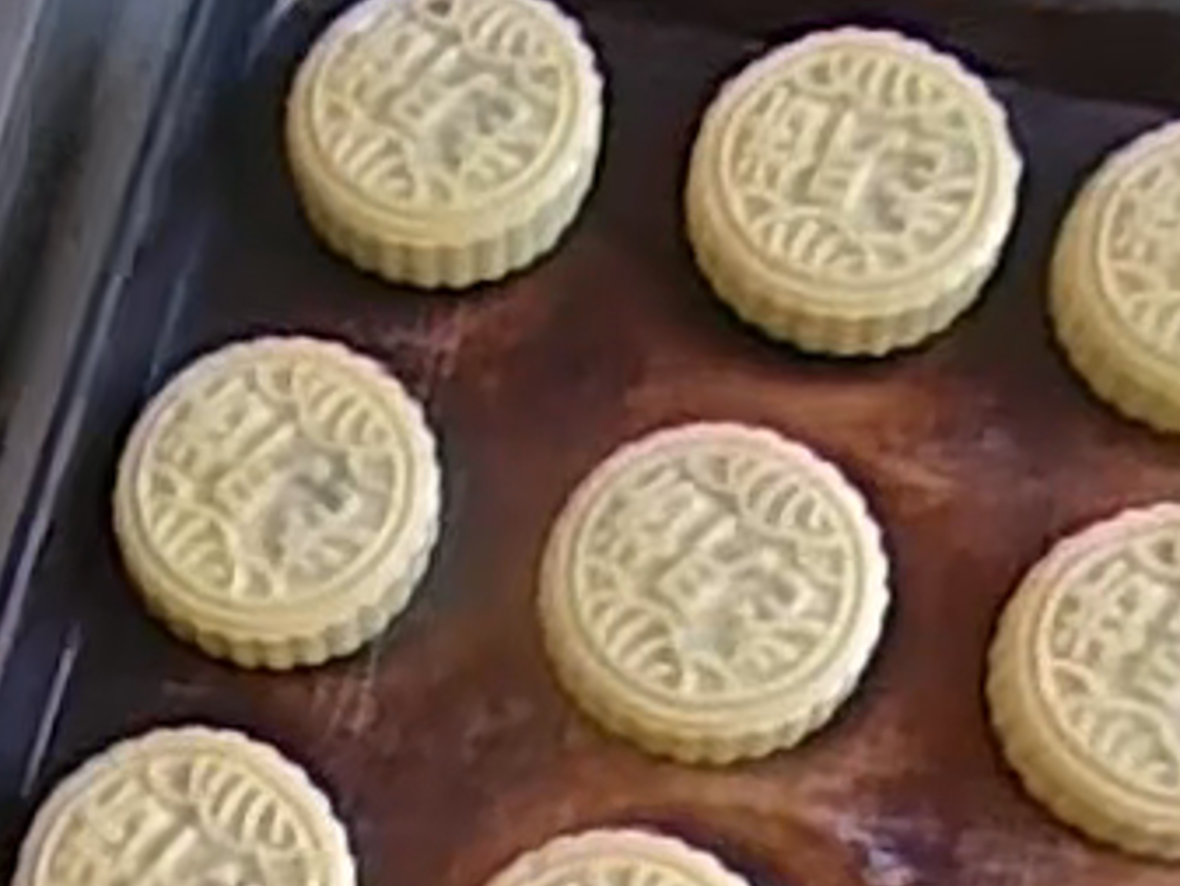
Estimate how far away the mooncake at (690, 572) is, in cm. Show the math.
Opposite edges: (537, 592), (890, 592)
Actual span ≈ 7.7 cm
Span in pixels = 890 - 537 = 353 px
Focal length ≈ 2360 px
Depth = focal length × actual span / span in pixels = 2360 × 7.7 / 353 = 51.5 cm
